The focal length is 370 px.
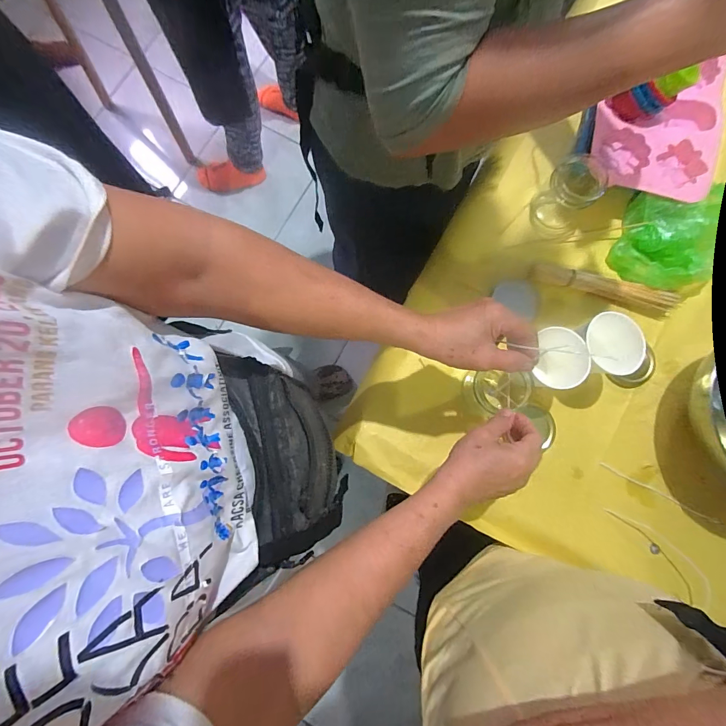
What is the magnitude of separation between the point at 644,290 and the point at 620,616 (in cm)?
39.8

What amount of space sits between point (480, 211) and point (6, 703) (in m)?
0.634

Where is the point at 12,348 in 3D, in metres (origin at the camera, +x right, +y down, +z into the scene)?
(-0.163, -0.007, 0.171)

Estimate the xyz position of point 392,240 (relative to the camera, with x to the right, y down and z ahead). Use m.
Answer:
(0.051, -0.214, 0.643)

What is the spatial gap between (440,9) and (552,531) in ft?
1.759

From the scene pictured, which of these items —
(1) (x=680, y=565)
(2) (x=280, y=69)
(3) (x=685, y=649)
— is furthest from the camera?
(2) (x=280, y=69)

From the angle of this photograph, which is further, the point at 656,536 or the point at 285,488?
the point at 656,536

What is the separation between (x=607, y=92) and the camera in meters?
0.263

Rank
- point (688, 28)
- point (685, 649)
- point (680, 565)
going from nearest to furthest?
point (688, 28) → point (685, 649) → point (680, 565)

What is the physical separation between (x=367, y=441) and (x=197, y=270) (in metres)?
0.317

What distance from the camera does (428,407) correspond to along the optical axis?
19.80 inches

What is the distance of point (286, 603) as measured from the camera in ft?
0.937

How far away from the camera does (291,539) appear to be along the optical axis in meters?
0.347

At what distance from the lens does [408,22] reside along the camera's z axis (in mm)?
228

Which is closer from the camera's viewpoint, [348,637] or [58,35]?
[348,637]

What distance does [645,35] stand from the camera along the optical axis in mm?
234

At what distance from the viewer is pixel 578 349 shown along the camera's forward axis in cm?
43.4

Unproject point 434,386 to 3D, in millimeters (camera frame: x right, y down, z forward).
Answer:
(99, 32, 506)

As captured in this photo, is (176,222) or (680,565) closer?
(176,222)

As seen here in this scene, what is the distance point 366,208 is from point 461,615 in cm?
58.0

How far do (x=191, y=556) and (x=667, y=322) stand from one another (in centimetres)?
63.9

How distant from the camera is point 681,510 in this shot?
0.481 meters

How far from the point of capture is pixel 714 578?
449 millimetres
